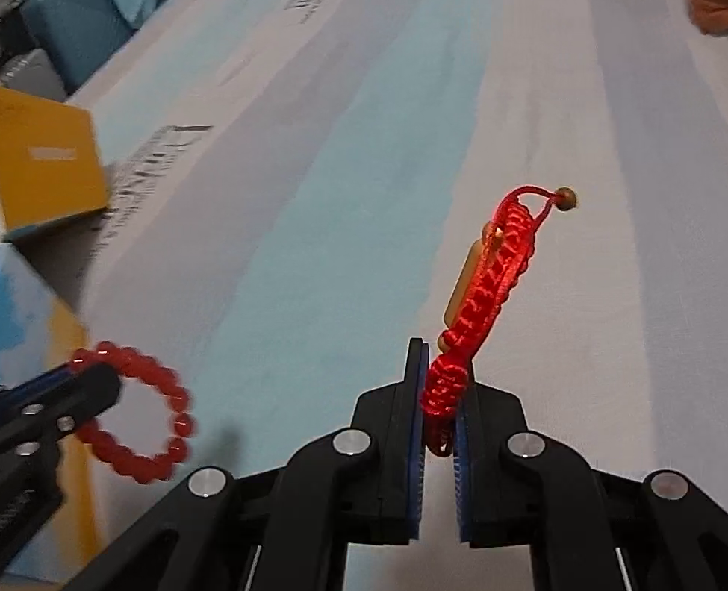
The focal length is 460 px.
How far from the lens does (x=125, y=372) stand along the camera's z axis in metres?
0.176

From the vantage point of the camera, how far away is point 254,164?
0.458 metres

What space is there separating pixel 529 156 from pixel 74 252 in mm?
485

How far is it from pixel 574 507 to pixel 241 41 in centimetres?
83.4

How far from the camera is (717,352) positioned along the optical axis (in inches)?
9.16

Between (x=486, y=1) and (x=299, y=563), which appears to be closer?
(x=299, y=563)

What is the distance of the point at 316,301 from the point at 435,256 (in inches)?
3.68

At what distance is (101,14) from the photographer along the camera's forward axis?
83.9 centimetres

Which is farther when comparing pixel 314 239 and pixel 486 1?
pixel 486 1

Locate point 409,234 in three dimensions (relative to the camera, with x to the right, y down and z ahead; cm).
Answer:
(3.5, -4.7, 35.4)

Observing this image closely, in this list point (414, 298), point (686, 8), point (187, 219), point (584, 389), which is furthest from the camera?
point (686, 8)

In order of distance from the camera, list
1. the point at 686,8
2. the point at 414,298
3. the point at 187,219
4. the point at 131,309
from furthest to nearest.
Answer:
the point at 686,8
the point at 187,219
the point at 131,309
the point at 414,298

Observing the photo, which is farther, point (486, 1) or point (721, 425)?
point (486, 1)

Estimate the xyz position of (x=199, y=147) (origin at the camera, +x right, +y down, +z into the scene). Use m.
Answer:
(-0.203, -0.170, 0.509)

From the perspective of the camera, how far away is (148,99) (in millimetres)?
642

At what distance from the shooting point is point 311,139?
0.467 m

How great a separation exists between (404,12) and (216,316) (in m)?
0.578

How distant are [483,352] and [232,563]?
9.29 inches

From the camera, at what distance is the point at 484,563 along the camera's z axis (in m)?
0.207

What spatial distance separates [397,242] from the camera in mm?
352

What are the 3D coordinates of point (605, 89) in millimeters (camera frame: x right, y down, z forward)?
(271, -233, 433)

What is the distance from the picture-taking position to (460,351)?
0.314 ft

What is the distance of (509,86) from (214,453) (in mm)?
465
